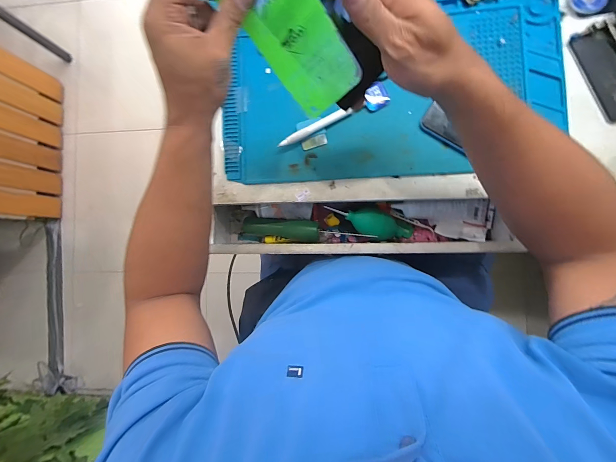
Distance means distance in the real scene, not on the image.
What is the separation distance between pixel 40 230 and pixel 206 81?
155.4 cm

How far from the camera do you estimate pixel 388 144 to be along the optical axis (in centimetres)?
42.9

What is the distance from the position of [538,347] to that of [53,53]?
187.0cm

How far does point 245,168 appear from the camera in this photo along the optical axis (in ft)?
1.49

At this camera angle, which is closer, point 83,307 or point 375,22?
point 375,22

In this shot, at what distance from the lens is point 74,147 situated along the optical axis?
1.34 meters

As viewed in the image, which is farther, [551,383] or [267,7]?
[267,7]

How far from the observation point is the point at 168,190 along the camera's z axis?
34.0 centimetres

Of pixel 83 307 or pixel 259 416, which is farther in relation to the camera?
pixel 83 307

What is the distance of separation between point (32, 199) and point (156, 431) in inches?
58.07

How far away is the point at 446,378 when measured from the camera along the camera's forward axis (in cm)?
22.9

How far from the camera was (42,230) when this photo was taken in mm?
1359

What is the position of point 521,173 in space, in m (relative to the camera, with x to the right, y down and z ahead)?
(0.210, -0.056, 0.294)

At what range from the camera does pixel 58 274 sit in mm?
1363

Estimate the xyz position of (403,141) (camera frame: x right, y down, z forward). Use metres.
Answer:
(0.135, -0.127, 0.426)

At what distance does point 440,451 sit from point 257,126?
1.405 feet

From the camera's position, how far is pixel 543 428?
19.1cm

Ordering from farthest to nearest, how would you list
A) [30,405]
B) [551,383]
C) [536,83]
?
[30,405] > [536,83] > [551,383]

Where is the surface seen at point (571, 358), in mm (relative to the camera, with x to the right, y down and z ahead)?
(212, 103, 241)

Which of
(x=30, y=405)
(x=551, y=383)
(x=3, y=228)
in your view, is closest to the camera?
(x=551, y=383)

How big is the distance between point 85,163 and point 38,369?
1002 millimetres

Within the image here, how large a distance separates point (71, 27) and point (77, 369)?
153.6 centimetres

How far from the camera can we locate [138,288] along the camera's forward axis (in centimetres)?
36.0
